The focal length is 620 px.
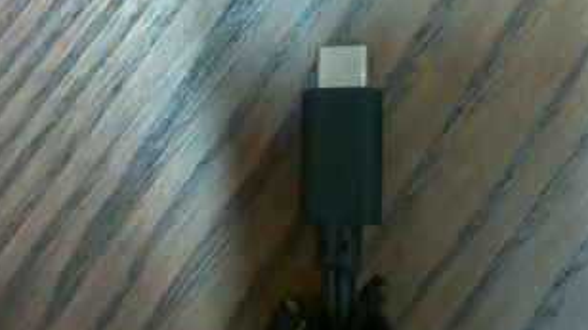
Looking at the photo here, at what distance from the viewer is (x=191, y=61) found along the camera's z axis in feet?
0.326

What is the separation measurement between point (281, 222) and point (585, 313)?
0.169 feet

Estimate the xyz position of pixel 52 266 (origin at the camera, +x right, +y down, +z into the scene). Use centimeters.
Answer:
(-3.9, 1.6, 10.5)

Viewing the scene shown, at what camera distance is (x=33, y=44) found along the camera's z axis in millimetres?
101

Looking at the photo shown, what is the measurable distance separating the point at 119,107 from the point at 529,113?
0.215 feet

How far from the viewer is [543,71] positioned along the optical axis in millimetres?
95

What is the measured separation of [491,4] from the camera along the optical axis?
9.4 cm

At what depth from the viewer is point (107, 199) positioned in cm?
10.3

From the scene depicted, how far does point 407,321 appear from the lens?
102 millimetres

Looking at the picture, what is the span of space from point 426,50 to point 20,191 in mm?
69

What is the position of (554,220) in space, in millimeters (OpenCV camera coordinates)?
(42, 9, 98)

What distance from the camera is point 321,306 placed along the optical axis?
0.317 feet

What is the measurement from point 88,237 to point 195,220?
18 mm

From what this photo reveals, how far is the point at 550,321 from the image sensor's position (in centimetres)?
10.0

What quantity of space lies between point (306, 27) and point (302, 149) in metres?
0.019

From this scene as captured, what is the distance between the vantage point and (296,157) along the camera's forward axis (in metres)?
0.100

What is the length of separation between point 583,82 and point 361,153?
3.8 centimetres

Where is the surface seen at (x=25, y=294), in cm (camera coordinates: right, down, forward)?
(-4.3, 2.1, 10.6)
